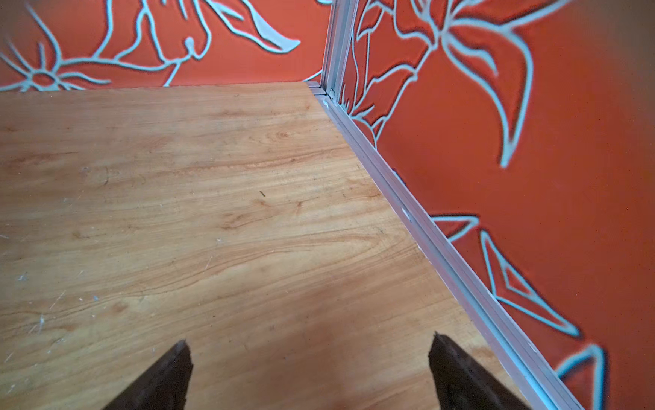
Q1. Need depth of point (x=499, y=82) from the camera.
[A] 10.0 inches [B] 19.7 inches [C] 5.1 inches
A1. [A]

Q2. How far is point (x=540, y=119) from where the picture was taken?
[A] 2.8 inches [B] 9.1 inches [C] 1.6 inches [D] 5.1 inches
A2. [B]

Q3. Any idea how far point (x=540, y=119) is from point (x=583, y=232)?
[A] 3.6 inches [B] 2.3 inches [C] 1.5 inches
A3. [A]

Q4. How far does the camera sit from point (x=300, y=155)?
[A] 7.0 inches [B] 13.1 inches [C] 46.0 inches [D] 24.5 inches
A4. [B]

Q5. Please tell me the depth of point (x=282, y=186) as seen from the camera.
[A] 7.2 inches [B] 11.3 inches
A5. [B]

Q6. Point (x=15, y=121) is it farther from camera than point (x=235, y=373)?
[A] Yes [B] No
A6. [A]

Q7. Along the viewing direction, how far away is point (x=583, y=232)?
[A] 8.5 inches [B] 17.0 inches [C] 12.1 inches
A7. [A]

